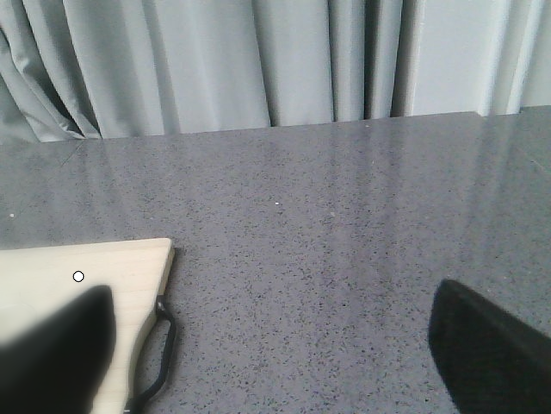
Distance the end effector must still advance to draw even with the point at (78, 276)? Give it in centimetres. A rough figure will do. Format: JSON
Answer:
{"answer_cm": 26}
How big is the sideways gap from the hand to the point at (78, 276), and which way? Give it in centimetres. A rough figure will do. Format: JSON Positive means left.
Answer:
{"left_cm": 19}
